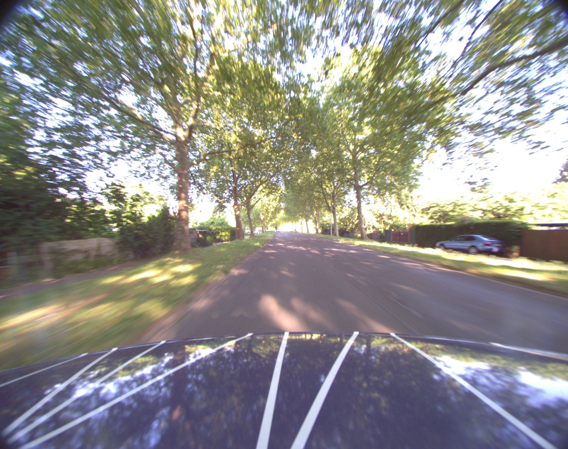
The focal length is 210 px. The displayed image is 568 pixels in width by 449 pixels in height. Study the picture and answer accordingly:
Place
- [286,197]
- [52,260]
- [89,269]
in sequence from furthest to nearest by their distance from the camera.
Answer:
[286,197] > [89,269] > [52,260]

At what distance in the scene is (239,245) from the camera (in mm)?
18027

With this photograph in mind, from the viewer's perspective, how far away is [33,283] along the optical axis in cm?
881

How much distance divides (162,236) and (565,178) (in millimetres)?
63018

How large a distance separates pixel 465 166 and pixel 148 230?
19637mm

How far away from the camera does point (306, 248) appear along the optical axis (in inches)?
655

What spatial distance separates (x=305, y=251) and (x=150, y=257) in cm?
1219

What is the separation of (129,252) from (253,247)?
810 cm

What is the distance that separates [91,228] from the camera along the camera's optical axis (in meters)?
14.9

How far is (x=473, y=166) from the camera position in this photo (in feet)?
35.0

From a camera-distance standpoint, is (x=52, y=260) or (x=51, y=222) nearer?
(x=52, y=260)

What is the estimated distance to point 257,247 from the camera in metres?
16.0

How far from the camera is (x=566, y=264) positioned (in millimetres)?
10242

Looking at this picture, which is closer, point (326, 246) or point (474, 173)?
point (474, 173)

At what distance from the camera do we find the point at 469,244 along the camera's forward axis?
1382cm

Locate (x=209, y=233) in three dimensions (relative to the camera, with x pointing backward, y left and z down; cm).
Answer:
(-2983, 1069, 130)

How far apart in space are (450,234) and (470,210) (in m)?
4.72

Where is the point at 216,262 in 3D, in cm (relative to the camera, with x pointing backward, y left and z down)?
(-894, 294, 166)

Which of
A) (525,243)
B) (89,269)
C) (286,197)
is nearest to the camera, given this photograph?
(89,269)

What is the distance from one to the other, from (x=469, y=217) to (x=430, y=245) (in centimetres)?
461

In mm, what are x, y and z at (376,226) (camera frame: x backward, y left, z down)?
(-38733, -17549, 466)

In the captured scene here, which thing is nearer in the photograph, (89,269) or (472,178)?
(472,178)

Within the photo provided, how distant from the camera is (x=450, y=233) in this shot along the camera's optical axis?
17496 millimetres
